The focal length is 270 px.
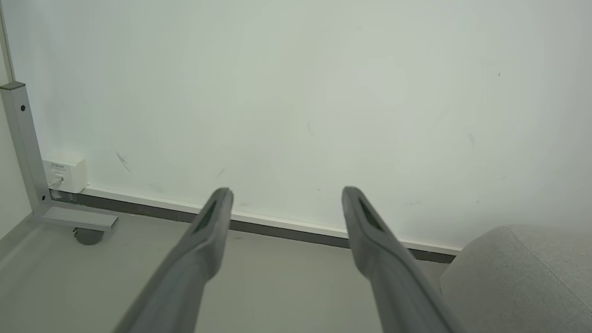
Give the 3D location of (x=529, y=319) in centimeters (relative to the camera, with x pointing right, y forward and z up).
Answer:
(39.8, 45.1, -26.2)

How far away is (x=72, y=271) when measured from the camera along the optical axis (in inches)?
22.18

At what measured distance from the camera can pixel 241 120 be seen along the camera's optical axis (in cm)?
65.9

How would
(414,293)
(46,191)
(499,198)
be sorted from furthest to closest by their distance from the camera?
1. (499,198)
2. (46,191)
3. (414,293)

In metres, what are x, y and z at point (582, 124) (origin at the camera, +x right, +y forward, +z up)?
(0.745, 0.704, 0.110)

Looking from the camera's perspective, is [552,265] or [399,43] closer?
[552,265]

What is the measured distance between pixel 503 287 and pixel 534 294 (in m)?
0.054

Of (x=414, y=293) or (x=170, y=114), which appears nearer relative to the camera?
(x=414, y=293)

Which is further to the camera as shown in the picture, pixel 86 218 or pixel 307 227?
pixel 307 227

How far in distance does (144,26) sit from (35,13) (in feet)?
0.776

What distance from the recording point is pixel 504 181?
0.782 m

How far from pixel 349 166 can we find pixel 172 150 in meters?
0.466

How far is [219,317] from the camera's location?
573 mm

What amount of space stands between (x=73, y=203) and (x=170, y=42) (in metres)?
0.522

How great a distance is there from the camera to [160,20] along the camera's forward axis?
0.551 m

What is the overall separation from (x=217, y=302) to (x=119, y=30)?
638 millimetres

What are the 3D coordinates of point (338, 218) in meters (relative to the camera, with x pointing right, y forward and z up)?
(0.128, 0.815, -0.155)

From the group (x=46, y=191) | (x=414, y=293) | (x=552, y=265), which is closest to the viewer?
(x=414, y=293)

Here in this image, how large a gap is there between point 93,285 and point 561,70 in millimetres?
1178

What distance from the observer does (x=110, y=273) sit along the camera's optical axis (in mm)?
586

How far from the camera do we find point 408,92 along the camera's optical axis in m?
0.652

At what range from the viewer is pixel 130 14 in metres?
0.541

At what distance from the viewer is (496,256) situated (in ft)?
1.806
